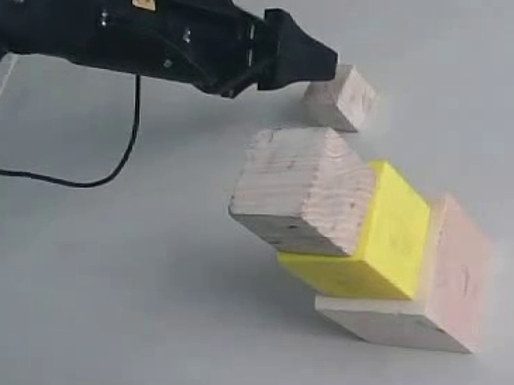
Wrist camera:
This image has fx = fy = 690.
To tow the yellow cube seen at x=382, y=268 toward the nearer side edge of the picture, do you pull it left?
no
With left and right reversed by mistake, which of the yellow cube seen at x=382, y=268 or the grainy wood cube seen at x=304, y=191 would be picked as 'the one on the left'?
the yellow cube
